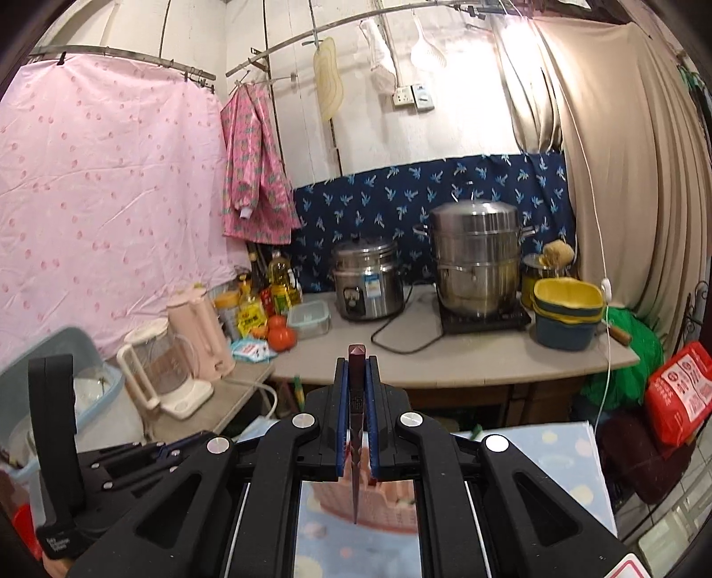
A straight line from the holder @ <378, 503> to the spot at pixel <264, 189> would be 111.8 cm long.
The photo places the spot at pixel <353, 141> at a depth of 110.4 cm.
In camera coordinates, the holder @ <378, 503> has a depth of 28.0 cm.
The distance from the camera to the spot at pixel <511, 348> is 66.8 cm.
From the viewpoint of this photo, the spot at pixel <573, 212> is 77.3 cm away.
